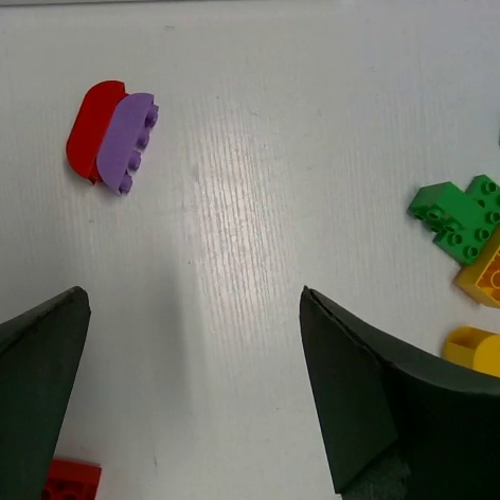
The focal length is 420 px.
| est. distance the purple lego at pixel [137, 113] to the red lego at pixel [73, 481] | 9.2 inches. |
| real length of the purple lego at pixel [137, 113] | 2.4 inches. |
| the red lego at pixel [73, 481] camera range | 10.2 inches. |
